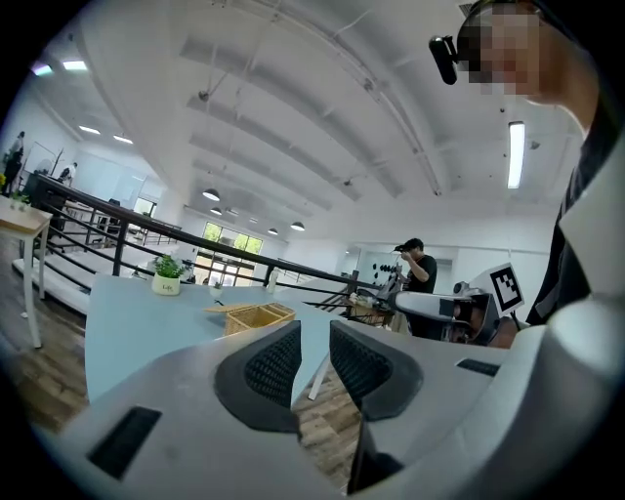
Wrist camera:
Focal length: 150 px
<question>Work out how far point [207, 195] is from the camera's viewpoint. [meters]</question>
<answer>3.59 metres or so.</answer>
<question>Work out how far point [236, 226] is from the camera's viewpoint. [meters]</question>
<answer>6.52 metres or so.</answer>
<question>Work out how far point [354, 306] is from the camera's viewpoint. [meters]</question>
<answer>1.79 metres or so.</answer>
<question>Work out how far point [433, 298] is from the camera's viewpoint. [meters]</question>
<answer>0.14 metres or so.</answer>
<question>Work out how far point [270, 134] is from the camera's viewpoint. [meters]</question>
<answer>3.03 metres or so.</answer>
